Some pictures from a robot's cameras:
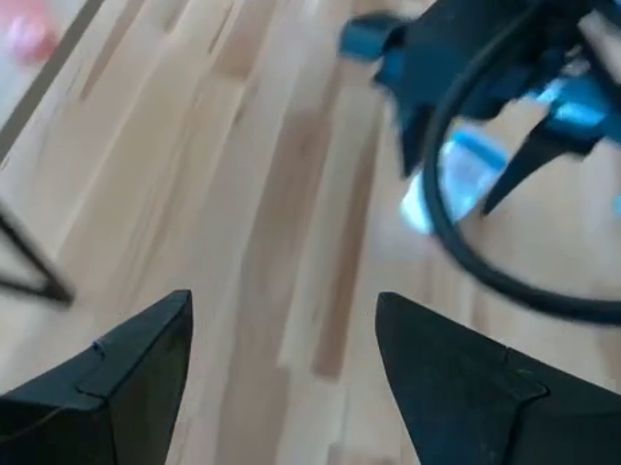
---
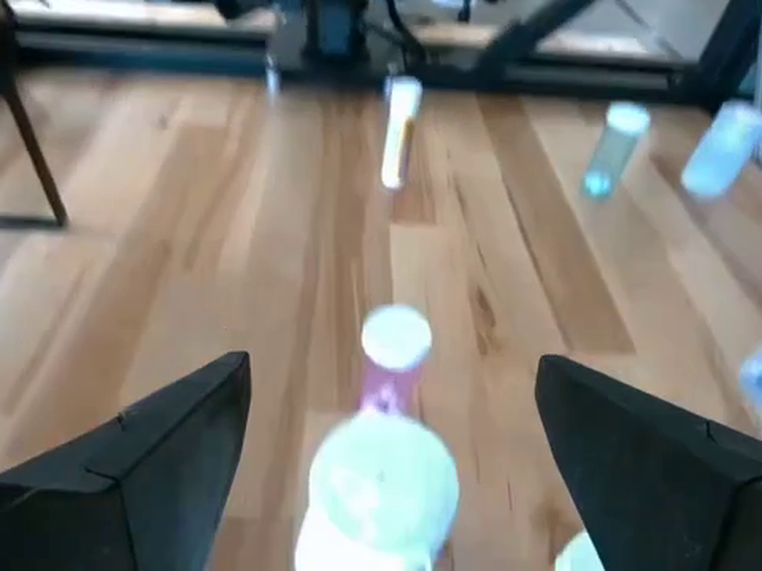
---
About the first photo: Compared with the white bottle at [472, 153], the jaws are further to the left in the image.
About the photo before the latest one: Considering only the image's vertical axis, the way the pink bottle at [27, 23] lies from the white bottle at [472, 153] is up.
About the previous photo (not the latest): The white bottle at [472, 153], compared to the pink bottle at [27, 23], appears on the right side in the image.
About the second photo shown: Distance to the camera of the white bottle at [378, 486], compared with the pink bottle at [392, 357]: closer.
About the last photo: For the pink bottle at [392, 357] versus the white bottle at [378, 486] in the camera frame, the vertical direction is up.
